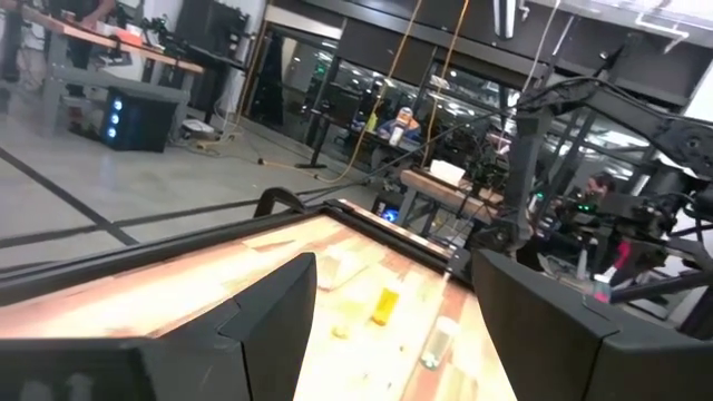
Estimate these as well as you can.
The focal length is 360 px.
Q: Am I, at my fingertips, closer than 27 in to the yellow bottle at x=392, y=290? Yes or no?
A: yes
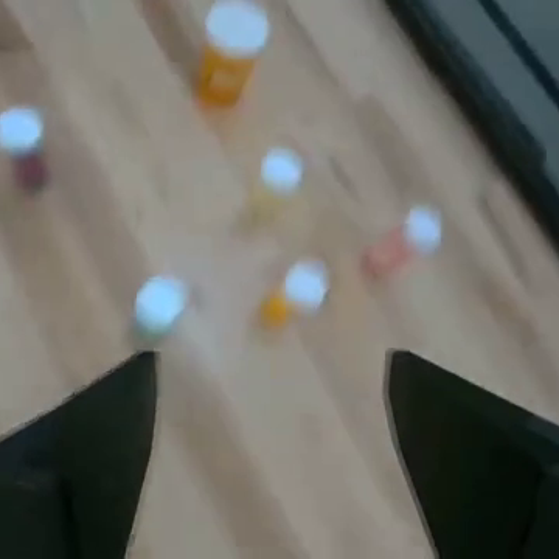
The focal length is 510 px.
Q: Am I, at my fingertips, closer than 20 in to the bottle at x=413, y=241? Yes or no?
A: yes
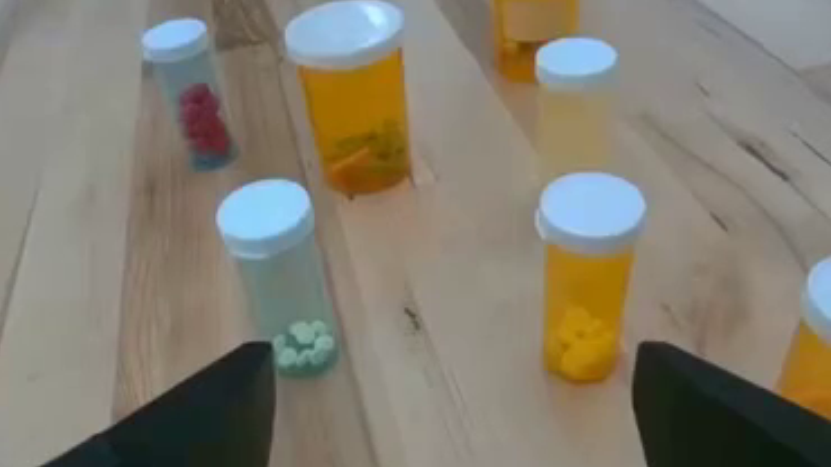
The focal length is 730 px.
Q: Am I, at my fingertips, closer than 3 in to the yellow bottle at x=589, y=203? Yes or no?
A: no
